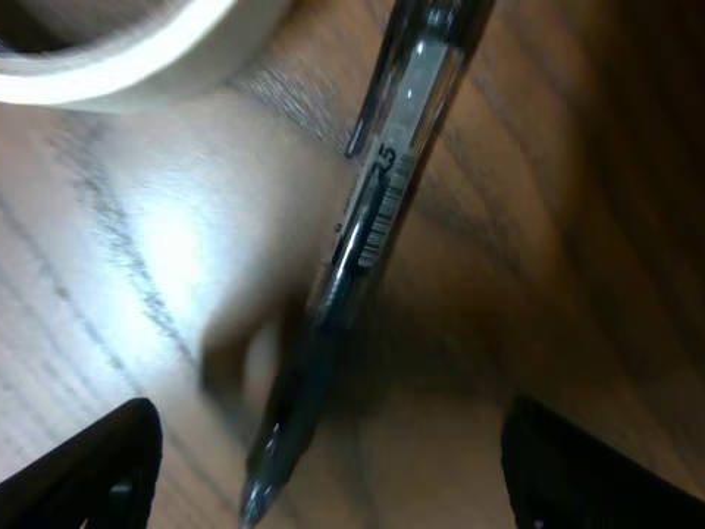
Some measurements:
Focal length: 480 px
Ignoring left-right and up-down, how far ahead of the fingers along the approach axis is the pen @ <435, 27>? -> 1.1 in
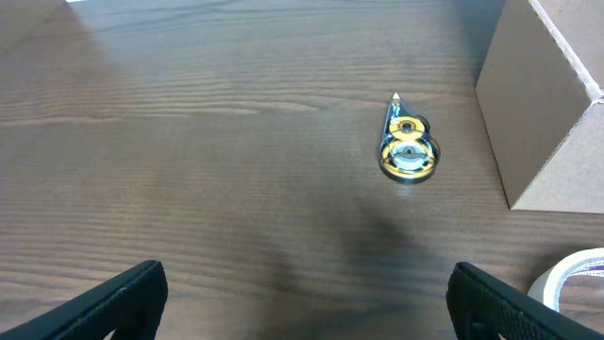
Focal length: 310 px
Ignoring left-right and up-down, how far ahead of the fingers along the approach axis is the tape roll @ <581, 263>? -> 2.3 in
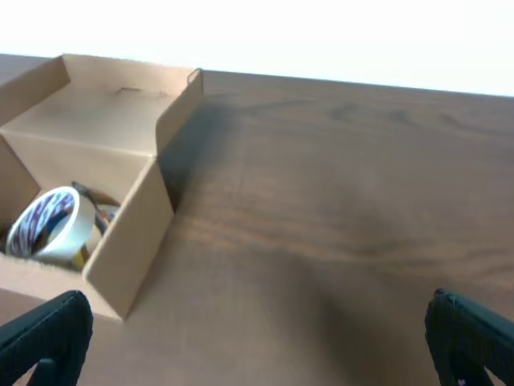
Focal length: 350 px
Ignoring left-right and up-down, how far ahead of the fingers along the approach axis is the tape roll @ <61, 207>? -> 10.4 in
